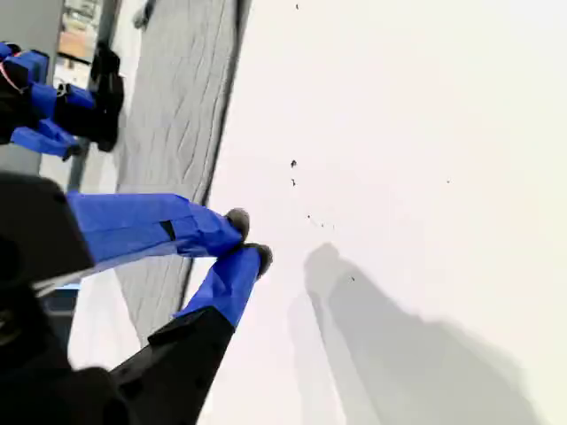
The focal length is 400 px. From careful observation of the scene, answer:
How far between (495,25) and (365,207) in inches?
2.54

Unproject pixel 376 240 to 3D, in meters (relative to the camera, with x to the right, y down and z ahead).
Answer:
(0.029, 0.009, 0.132)

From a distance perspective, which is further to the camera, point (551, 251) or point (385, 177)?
point (385, 177)

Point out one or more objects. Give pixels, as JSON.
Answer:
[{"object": "towel", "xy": [177, 115]}]

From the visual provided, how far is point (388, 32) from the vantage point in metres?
0.143

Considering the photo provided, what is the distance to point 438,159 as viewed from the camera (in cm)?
11.8

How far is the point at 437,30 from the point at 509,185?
0.187ft

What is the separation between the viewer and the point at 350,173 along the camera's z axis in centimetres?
14.6

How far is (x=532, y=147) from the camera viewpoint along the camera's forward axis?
9.8 cm

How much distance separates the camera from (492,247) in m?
0.102

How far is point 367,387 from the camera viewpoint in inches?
5.01

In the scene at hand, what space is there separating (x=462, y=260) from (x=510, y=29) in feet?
0.206

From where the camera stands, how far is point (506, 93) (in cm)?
10.5

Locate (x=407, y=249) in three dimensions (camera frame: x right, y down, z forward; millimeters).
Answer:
(36, 11, 122)

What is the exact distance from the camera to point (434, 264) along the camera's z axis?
113 mm

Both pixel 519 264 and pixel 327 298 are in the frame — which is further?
pixel 327 298

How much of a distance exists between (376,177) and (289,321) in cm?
7.0
